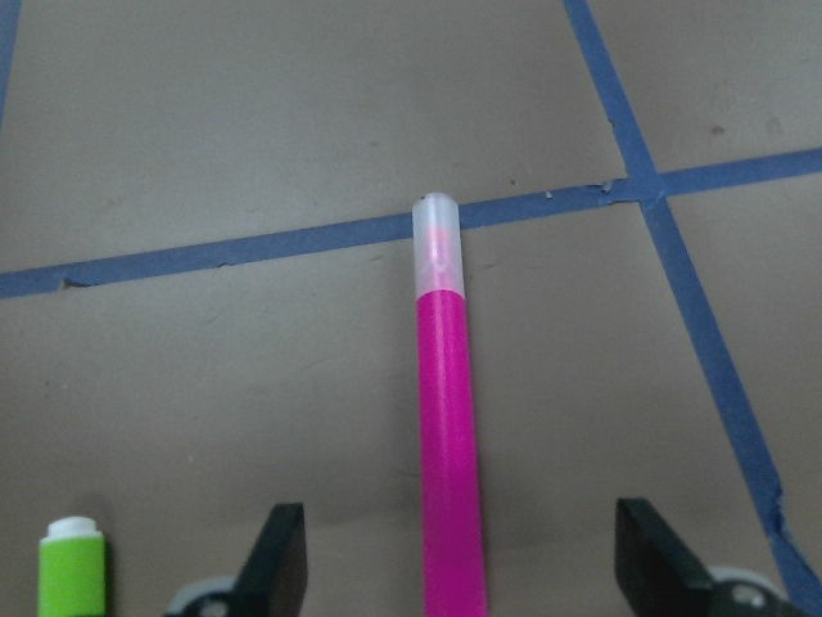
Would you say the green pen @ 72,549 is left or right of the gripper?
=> Left.
